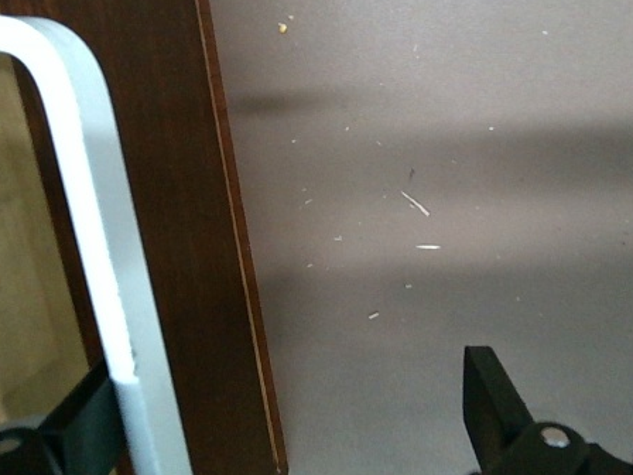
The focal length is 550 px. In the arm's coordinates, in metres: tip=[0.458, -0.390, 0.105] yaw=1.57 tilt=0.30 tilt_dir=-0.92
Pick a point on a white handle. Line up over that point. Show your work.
White handle: at (95, 225)
Spot straight below the gripper: (371, 228)
Error right in the picture ≈ -0.034 m
Error up in the picture ≈ 0.058 m
Picture right, in the arm's axes = (cos(yaw), sin(yaw)) = (cos(1.57), sin(1.57)) = (0.001, 1.000)
Picture up, in the arm's axes = (-sin(yaw), cos(yaw)) = (-1.000, 0.001)
Move = error right × picture right + error up × picture up = -0.034 × (0.001, 1.000) + 0.058 × (-1.000, 0.001) = (-0.058, -0.034) m
New position = tip + move = (0.458, -0.390) + (-0.058, -0.034) = (0.400, -0.424) m
Distance to move = √((-0.058)² + (-0.034)²) = 0.067 m
Lined up before moving (within 0.02 m)? 0.067 ≥ 0.02, so no
